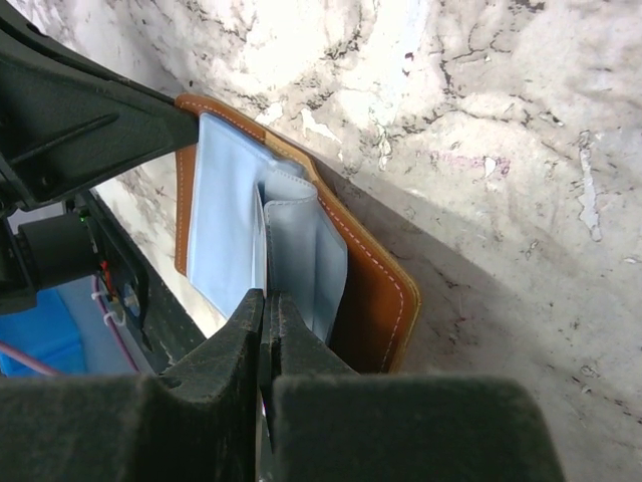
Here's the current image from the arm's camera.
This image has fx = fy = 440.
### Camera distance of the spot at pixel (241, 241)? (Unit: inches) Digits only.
7.5

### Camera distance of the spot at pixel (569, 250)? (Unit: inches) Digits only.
4.1

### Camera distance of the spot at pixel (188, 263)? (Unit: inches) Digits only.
8.7

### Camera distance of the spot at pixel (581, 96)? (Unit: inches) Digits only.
3.7

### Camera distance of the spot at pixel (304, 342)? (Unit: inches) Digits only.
3.8

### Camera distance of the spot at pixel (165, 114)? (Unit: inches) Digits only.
7.4

